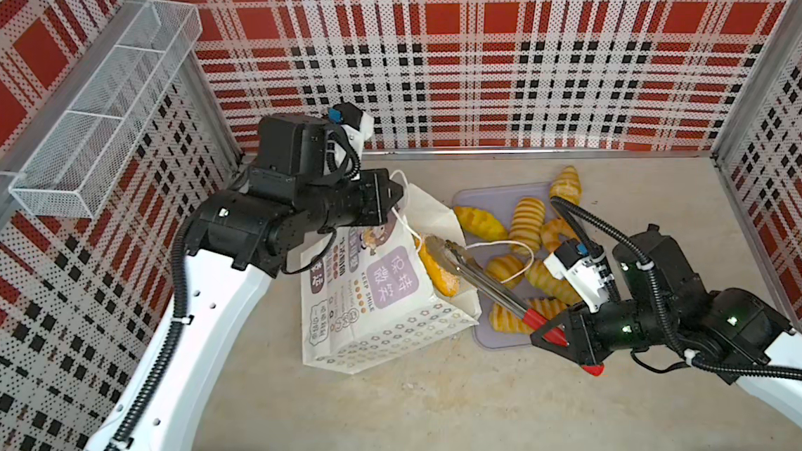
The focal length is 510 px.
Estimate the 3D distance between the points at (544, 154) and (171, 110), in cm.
84.6
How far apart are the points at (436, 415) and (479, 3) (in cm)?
75.1
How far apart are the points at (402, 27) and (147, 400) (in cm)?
81.7
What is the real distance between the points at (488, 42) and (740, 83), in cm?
56.5
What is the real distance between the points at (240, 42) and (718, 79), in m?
1.01
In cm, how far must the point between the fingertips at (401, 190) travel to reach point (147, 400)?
38.1
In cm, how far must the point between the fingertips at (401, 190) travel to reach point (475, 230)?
39.3
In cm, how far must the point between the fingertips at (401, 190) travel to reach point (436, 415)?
40.3
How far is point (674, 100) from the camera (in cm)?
117.5
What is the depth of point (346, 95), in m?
1.16
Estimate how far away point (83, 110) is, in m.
0.72
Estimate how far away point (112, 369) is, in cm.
84.1
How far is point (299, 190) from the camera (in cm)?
53.5
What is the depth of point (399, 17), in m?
1.00
